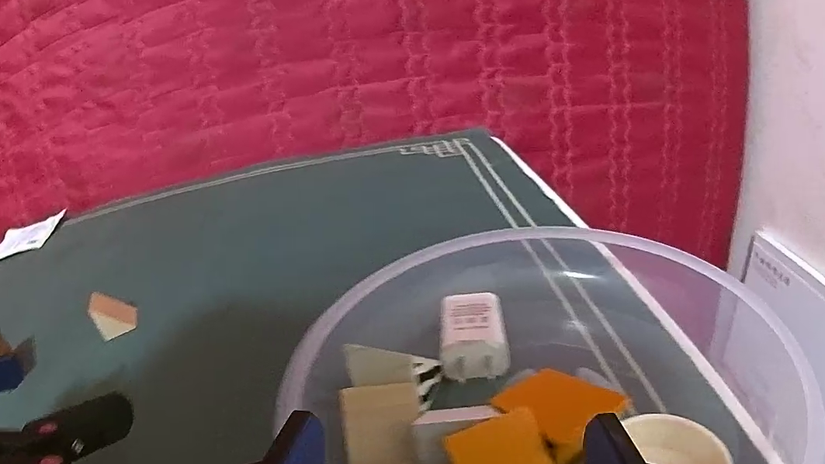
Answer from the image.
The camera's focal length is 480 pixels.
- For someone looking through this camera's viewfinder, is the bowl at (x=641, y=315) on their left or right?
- right
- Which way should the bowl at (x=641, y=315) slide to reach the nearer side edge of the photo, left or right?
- right
